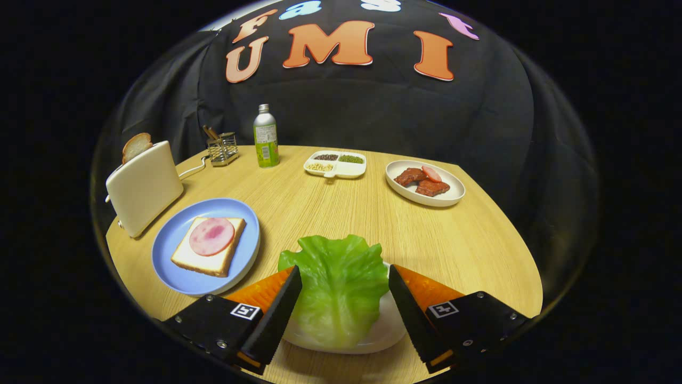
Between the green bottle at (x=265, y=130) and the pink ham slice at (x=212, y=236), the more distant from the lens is the green bottle.
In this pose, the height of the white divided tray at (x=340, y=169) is 2 centimetres.
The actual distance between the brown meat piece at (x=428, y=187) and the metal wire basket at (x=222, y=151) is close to 58 centimetres.
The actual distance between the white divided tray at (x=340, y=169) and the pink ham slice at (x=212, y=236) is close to 31 centimetres.
